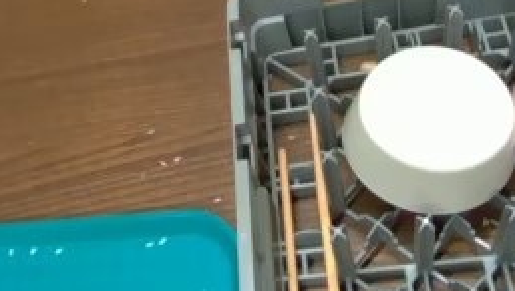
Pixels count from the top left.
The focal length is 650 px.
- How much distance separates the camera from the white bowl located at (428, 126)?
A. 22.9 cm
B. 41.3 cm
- B
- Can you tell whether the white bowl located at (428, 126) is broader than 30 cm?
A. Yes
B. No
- B
